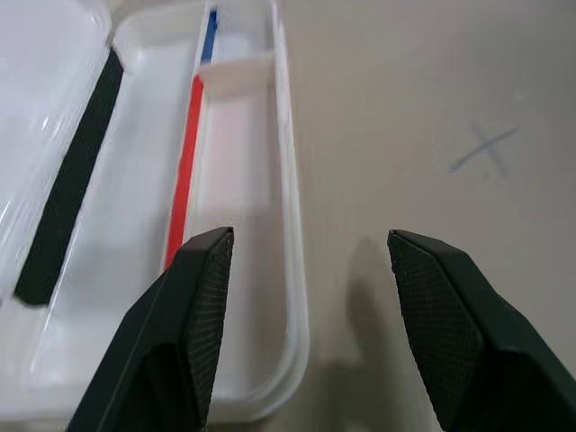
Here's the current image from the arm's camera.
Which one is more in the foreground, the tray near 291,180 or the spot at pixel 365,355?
spot at pixel 365,355
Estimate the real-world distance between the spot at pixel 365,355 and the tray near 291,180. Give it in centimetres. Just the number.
6.3
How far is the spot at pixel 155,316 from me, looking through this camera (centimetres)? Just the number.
6.4
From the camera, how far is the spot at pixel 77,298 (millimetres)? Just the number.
132
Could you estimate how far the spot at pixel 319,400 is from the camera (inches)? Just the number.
3.8
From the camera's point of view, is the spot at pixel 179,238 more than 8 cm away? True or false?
True
